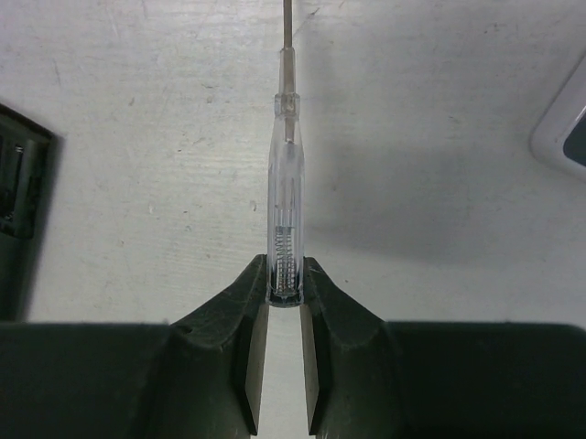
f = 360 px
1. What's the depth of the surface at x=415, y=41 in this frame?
0.130 m
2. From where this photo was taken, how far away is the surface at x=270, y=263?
0.124 m
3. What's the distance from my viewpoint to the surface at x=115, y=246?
0.197 m
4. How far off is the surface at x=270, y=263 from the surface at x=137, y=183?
0.093 m
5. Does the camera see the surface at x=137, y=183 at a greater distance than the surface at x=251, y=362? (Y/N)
Y
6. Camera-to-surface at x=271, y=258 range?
0.123 m
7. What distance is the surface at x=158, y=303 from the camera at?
0.210 m
